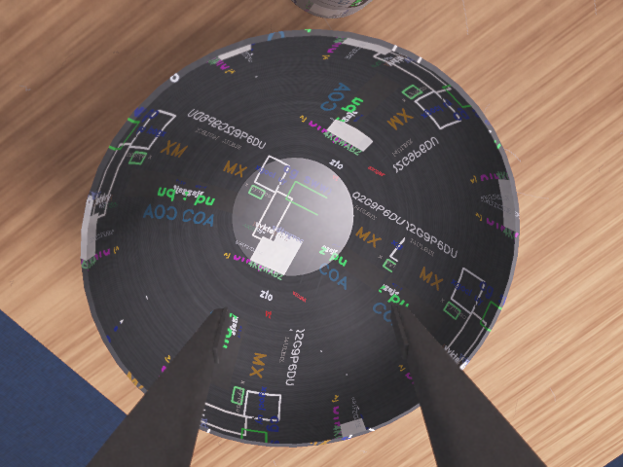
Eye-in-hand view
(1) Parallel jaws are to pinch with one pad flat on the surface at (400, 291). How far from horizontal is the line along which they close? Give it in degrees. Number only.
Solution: 40
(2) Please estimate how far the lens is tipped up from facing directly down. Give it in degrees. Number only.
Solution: 20
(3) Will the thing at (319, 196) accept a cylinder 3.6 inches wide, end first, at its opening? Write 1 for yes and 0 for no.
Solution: 1
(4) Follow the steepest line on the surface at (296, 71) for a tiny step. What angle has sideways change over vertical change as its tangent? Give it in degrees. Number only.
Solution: 27
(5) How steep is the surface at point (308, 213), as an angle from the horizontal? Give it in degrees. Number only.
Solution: 0
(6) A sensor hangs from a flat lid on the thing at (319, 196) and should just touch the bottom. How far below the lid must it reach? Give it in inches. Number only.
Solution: 3.4
